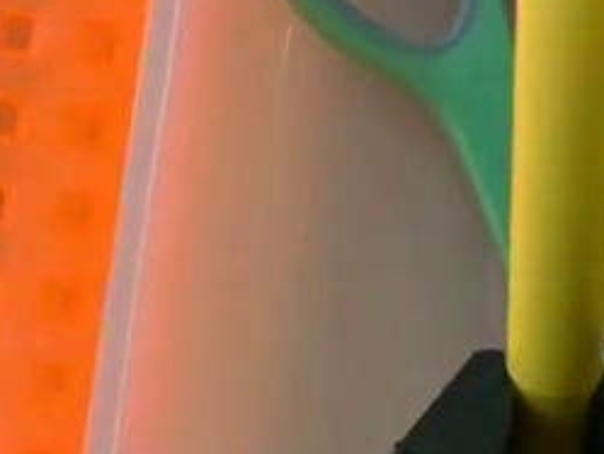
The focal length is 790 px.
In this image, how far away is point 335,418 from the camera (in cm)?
15.2

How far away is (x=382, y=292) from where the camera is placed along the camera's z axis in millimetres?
152

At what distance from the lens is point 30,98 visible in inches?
6.82

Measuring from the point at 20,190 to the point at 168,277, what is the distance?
0.117 ft

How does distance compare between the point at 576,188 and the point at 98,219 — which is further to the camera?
the point at 98,219

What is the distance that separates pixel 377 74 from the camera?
0.495 feet

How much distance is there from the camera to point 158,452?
0.520ft

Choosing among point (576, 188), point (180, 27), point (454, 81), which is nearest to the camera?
point (576, 188)

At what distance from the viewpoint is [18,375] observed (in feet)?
0.554

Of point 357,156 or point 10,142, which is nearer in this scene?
point 357,156

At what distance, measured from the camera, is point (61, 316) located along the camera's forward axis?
167mm

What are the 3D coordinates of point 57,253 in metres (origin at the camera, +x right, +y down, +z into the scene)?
(-0.046, 0.006, 0.169)

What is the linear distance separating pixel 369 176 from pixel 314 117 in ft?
0.051

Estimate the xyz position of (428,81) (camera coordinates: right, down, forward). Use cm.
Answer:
(2.3, -2.6, 14.0)

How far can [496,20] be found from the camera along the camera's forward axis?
13.5 cm

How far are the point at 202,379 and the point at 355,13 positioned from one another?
75 millimetres

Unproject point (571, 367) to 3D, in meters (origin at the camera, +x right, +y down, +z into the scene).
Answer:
(0.029, 0.015, 0.080)

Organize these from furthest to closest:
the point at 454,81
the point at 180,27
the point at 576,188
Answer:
the point at 180,27 → the point at 454,81 → the point at 576,188

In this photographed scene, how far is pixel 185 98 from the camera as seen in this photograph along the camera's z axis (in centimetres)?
16.2

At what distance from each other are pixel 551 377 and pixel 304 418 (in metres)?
0.079

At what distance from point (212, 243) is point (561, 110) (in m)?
0.101

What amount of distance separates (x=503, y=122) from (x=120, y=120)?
7.6 cm

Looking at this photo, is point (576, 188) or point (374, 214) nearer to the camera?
point (576, 188)
